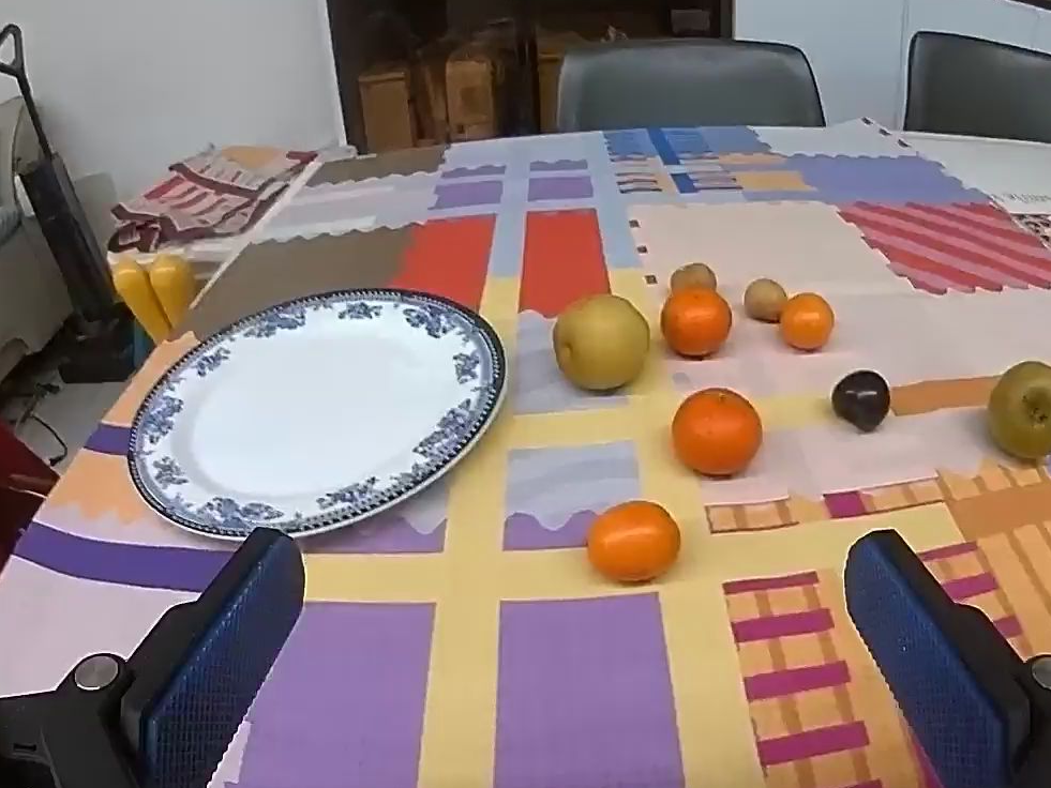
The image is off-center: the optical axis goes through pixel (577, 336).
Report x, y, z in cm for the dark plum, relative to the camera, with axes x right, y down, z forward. (13.9, 2.5, 29.6)
